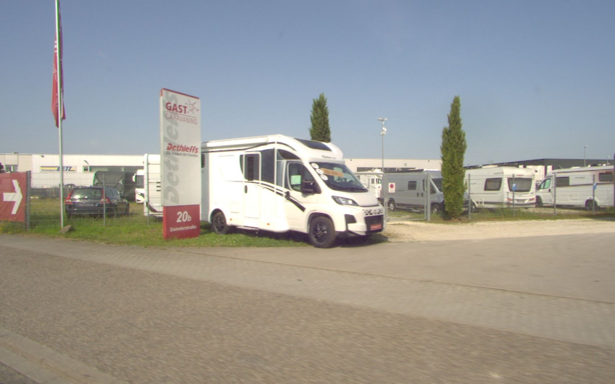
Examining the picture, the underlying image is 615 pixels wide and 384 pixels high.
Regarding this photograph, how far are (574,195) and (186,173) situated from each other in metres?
23.7

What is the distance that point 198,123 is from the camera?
1049cm

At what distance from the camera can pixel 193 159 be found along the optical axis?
1038cm

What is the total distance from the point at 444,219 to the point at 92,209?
1550 cm

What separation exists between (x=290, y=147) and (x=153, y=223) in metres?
7.75

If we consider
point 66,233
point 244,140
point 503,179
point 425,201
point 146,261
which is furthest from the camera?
point 503,179

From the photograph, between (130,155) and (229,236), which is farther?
(130,155)

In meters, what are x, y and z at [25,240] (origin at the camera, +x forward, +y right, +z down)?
(10.32, -8.15, 1.34)

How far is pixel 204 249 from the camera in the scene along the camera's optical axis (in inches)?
325

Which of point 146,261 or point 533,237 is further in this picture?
point 533,237

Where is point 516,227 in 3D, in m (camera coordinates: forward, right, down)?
(12.67, 7.56, 1.23)

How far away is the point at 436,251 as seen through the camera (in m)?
7.85

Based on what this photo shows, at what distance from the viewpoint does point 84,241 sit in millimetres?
9897

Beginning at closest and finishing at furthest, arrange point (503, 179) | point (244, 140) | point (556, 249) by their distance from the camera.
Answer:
point (556, 249) < point (244, 140) < point (503, 179)

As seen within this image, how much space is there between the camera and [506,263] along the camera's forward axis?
646cm

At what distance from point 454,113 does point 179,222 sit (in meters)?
12.0

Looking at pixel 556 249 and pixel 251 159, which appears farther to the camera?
pixel 251 159

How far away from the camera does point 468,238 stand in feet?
32.9

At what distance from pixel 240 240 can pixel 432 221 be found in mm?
9544

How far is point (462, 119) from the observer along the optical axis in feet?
50.7

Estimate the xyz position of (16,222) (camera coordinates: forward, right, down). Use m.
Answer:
(12.69, -10.34, 1.03)

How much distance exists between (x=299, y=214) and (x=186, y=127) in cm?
416

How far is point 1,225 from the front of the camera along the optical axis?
43.4ft
